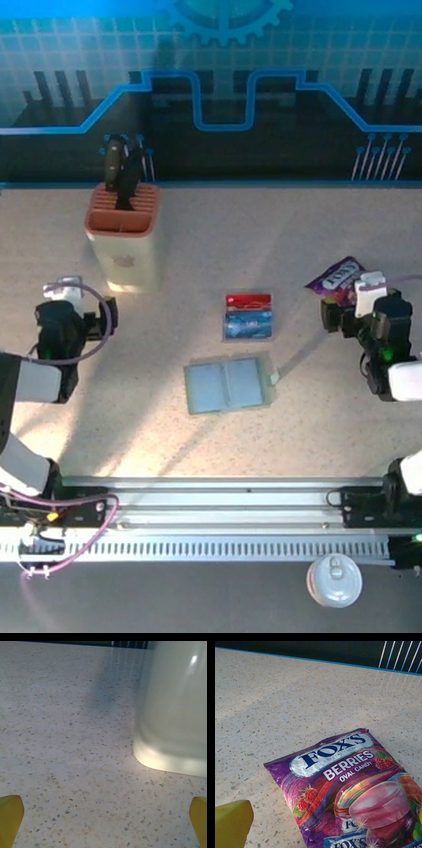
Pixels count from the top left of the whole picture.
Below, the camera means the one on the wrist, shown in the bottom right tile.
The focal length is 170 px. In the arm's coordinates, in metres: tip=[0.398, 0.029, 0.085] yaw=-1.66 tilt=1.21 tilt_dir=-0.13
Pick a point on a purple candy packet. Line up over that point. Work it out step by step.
Purple candy packet: at (346, 787)
Spot straight below the gripper: (330, 833)
Gap right in the image ≈ 0.012 m
Gap up in the image ≈ 0.034 m
Image right, in the arm's axes = (cos(yaw), sin(yaw)) = (cos(-1.66), sin(-1.66)) = (-0.089, -0.996)
Image up, in the arm's axes = (-sin(yaw), cos(yaw)) = (0.996, -0.089)
Move = gap right · image right + gap up · image up = 0.012 · (-0.089, -0.996) + 0.034 · (0.996, -0.089) = (0.033, -0.015) m
Goal = tip + move = (0.398, 0.029) + (0.033, -0.015) = (0.431, 0.014) m
Length of the move = √(0.033² + (-0.015)²) = 0.036 m
Lined up to begin with (within 0.02 m)? 0.036 ≥ 0.02, so no
